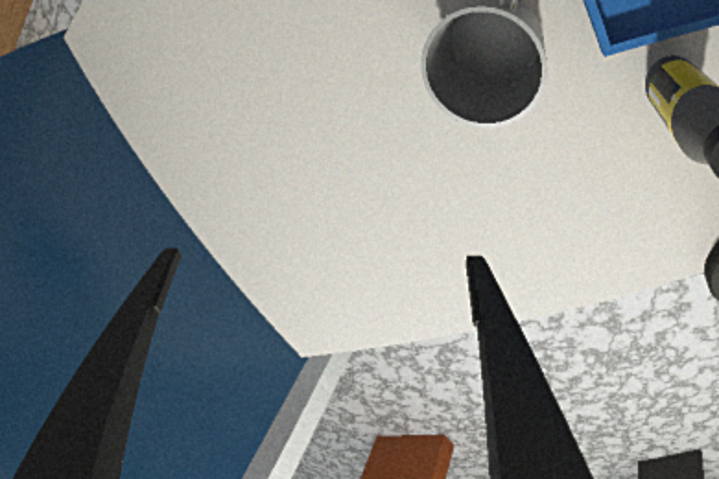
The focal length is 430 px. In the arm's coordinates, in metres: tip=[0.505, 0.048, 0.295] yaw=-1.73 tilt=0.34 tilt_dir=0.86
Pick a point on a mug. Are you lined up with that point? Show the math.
Mug: at (487, 58)
Where the gripper would land: (451, 63)
Error right in the image ≈ 0.029 m
Error up in the image ≈ 0.010 m
Image right, in the arm's axes = (cos(yaw), sin(yaw)) = (cos(-1.73), sin(-1.73)) = (-0.159, -0.987)
Image up, in the arm's axes = (-sin(yaw), cos(yaw)) = (0.987, -0.159)
Move = error right · image right + error up · image up = 0.029 · (-0.159, -0.987) + 0.010 · (0.987, -0.159) = (0.005, -0.030) m
Target = tip + move = (0.505, 0.048) + (0.005, -0.030) = (0.510, 0.018) m
Distance to move = √(0.005² + (-0.030)²) = 0.030 m
Lined up (within 0.02 m)? 0.030 ≥ 0.02, so no
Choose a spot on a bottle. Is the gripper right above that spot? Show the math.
Bottle: at (701, 116)
Where the gripper would land: (451, 63)
Error right in the image ≈ 0.166 m
Error up in the image ≈ 0.025 m, ignoring height (the point only appears below the landing spot because of the viewpoint)
Image right, in the arm's axes = (cos(yaw), sin(yaw)) = (cos(-1.73), sin(-1.73)) = (-0.159, -0.987)
Image up, in the arm's axes = (-sin(yaw), cos(yaw)) = (0.987, -0.159)
Move = error right · image right + error up · image up = 0.166 · (-0.159, -0.987) + 0.025 · (0.987, -0.159) = (-0.002, -0.168) m
Target = tip + move = (0.505, 0.048) + (-0.002, -0.168) = (0.503, -0.120) m
Distance to move = √((-0.002)² + (-0.168)²) = 0.168 m
Lined up (within 0.02 m)? 0.168 ≥ 0.02, so no
